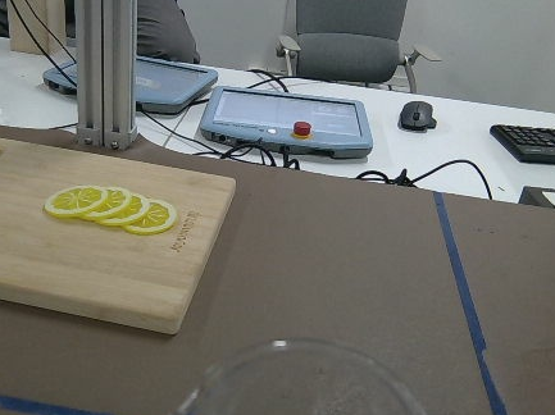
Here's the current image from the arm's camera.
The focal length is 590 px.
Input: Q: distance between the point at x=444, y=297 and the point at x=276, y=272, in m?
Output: 0.151 m
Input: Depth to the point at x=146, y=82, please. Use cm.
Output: 114.5 cm
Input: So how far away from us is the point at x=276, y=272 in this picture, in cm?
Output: 54.3 cm
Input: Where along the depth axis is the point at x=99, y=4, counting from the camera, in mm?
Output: 614 mm
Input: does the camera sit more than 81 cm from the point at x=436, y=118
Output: yes
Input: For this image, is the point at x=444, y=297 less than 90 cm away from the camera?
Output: yes
